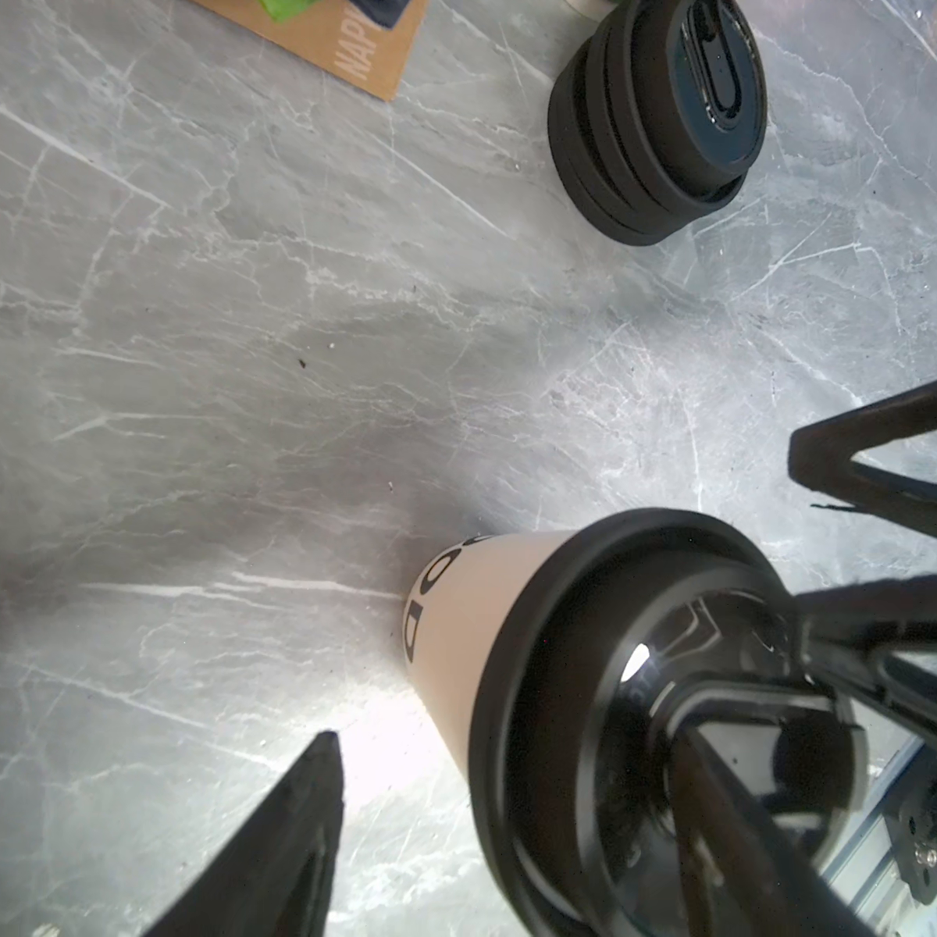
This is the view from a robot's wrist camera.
1. Is the cardboard box @ (330, 33) located at the right of the gripper, in this picture?
Nope.
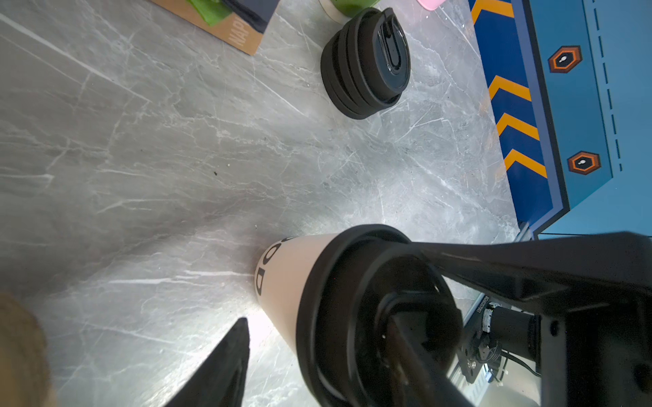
2. Is the cardboard box @ (232, 30) located at the right of the gripper, in this picture?
Nope.
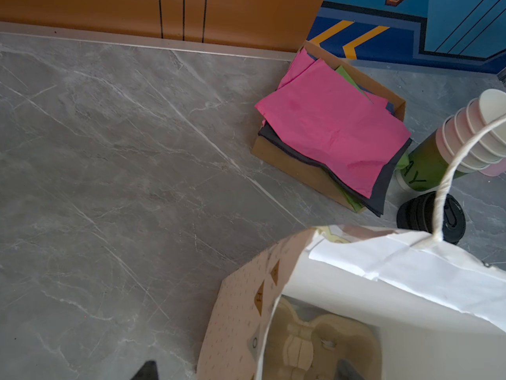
3. Is the cardboard box @ (310, 175) located at the right of the gripper, in this picture?
Yep.
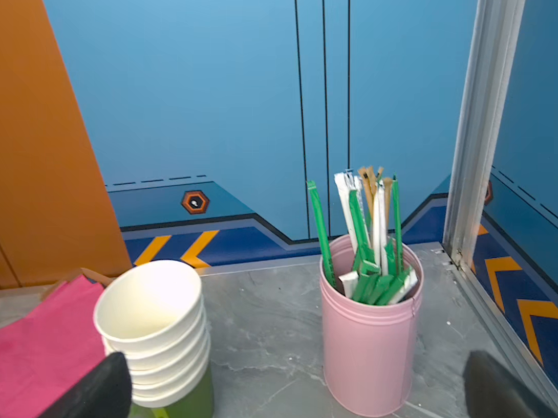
4. Is the pink container @ (367, 333) located at the right of the gripper, in this picture?
Yep.
